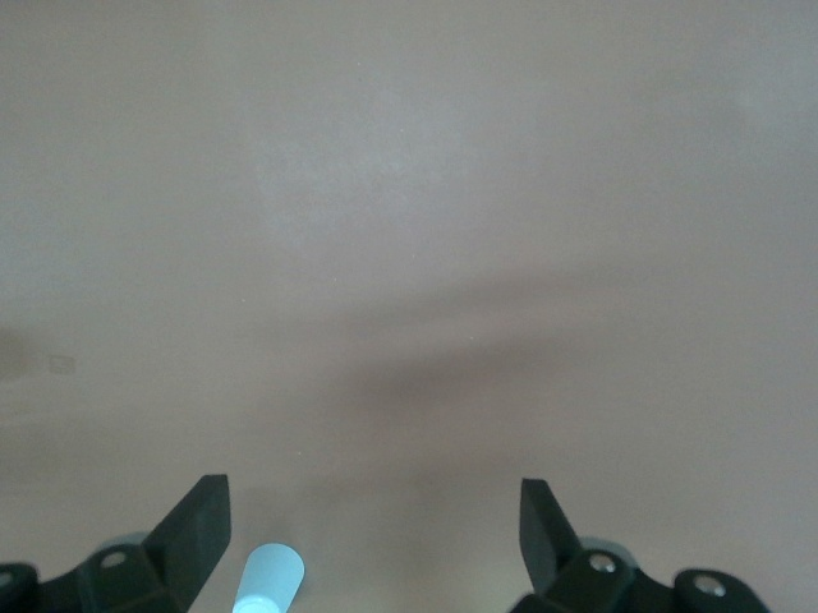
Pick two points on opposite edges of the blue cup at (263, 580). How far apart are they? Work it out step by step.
Physical size ≈ 7.0 cm
Edge pixels: (242, 573), (297, 591)
Size in pixels = √((297 − 242)² + (591 − 573)²) = 58 px
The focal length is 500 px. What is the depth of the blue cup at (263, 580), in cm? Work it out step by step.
Distance from the camera = focal length × physical size ÷ size in pixels = 500 × 7.0 ÷ 58 = 60.3 cm
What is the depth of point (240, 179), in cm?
55.2
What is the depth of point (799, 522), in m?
0.630
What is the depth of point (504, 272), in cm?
57.1
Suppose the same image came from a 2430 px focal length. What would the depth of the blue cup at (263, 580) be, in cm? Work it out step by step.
Distance from the camera = focal length × physical size ÷ size in pixels = 2430 × 7.0 ÷ 58 = 293.3 cm
